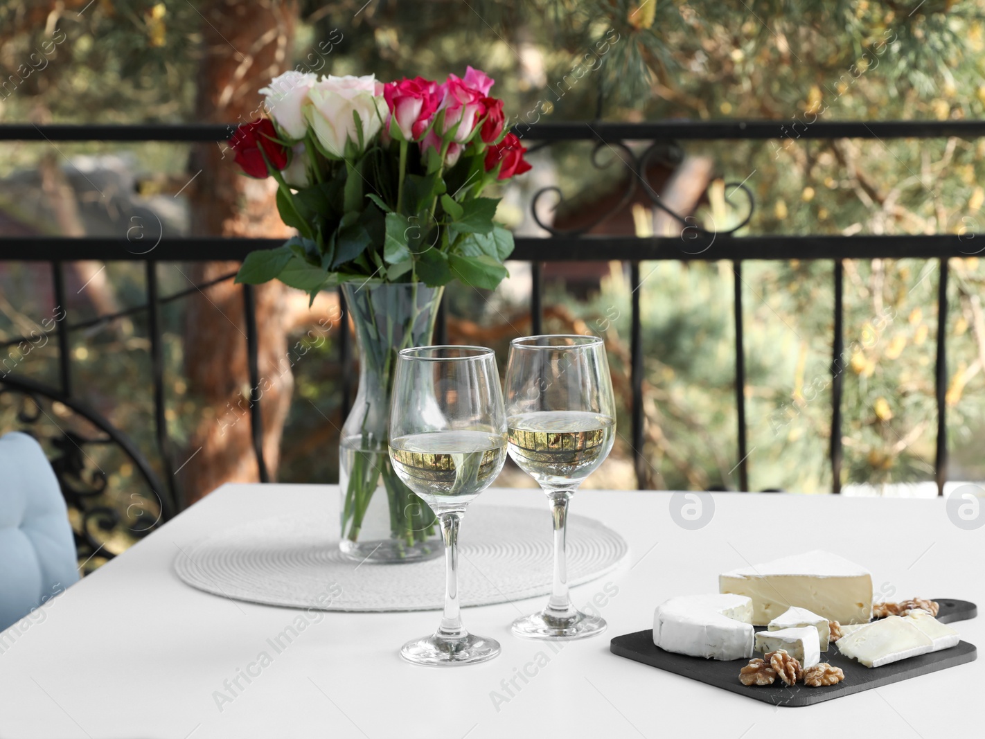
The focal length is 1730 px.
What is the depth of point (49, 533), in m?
1.555
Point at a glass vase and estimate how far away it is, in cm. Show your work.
Location: (368, 430)
Edge pixels: (379, 561), (386, 286)
Size in pixels = √((386 − 379)² + (561 − 286)²) = 275 px
Real size ≈ 22.3 cm
Distance from the camera = focal length × real size / size in pixels = 1730 × 22.3 / 275 = 140.3 cm
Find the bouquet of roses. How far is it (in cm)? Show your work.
Location: (382, 179)
Edge pixels: (235, 161), (530, 167)
Size in pixels = √((530 − 235)² + (167 − 161)²) = 295 px
Real size ≈ 23.3 cm
Distance from the camera = focal length × real size / size in pixels = 1730 × 23.3 / 295 = 136.6 cm
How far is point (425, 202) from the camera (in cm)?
135.7
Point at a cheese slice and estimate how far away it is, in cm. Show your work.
Location: (805, 587)
Edge pixels: (720, 583), (873, 591)
Size in pixels = √((873 − 720)² + (591 − 583)²) = 153 px
Real size ≈ 10.8 cm
Distance from the camera = focal length × real size / size in pixels = 1730 × 10.8 / 153 = 122.1 cm
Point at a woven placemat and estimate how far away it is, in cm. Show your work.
Location: (419, 585)
Edge pixels: (176, 572), (625, 552)
Size in pixels = √((625 − 176)² + (572 − 552)²) = 449 px
Real size ≈ 36.2 cm
Distance from the camera = focal length × real size / size in pixels = 1730 × 36.2 / 449 = 139.5 cm
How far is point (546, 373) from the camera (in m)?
1.208
